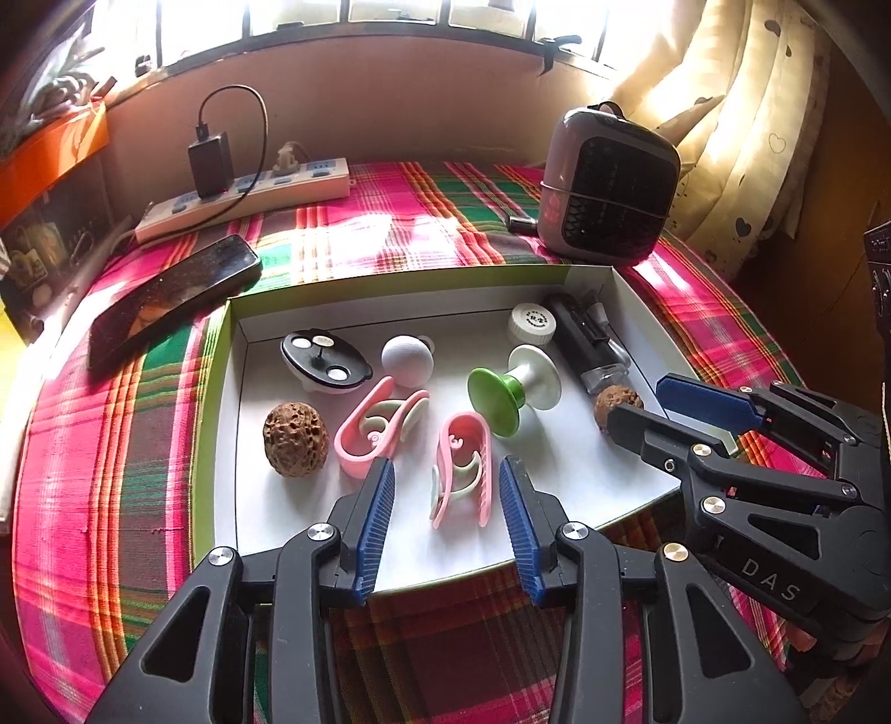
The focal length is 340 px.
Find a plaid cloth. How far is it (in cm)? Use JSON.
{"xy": [422, 219], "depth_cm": 28.9}
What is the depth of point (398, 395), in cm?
16.3
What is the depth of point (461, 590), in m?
0.117
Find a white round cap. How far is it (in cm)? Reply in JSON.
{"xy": [533, 325], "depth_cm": 18.3}
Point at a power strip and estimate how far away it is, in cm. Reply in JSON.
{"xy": [313, 182], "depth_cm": 28.5}
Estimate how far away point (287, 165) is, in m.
0.289
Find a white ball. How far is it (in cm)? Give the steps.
Position in the image: (406, 358)
Edges: (381, 361), (433, 361)
Size in pixels = 433 − 381 = 52 px
Physical size ≈ 2.4 cm
Depth = focal length × physical size ÷ size in pixels = 340 × 2.4 ÷ 52 = 15.7 cm
